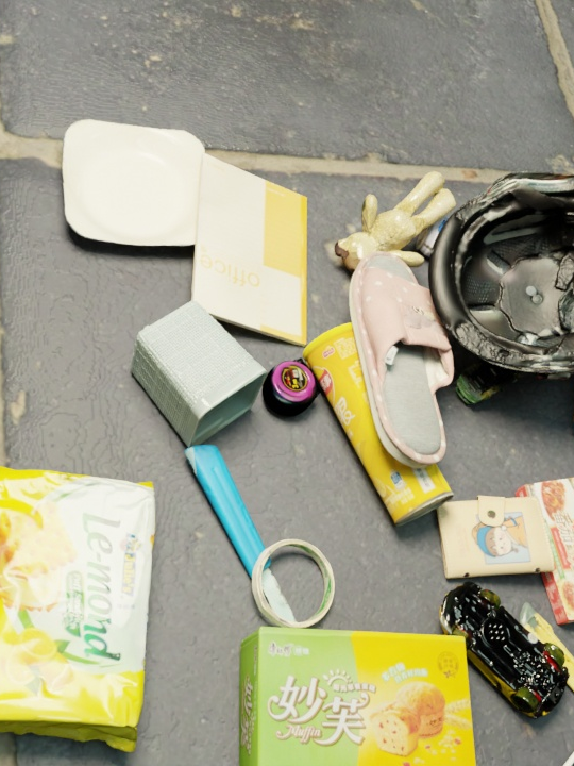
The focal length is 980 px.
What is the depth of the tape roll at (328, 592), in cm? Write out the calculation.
Opposite edges: (292, 538), (292, 628)
True size ≈ 8.7 cm
Size in pixels = 628 - 538 = 90 px
Distance = focal length × true size / size in pixels = 980 × 8.7 / 90 = 94.7 cm
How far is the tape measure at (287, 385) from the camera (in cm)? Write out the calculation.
Opposite edges: (290, 360), (290, 417)
True size ≈ 6.1 cm
Size in pixels = 417 - 360 = 57 px
Distance = focal length × true size / size in pixels = 980 × 6.1 / 57 = 104.9 cm
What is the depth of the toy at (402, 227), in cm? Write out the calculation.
Opposite edges: (334, 250), (455, 205)
True size ≈ 15.1 cm
Size in pixels = √((455 - 334)² + (250 - 205)²) = 129 px
Distance = focal length × true size / size in pixels = 980 × 15.1 / 129 = 114.7 cm
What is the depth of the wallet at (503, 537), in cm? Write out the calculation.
Opposite edges: (440, 537), (549, 537)
True size ≈ 11.6 cm
Size in pixels = 549 - 440 = 109 px
Distance = focal length × true size / size in pixels = 980 × 11.6 / 109 = 104.3 cm
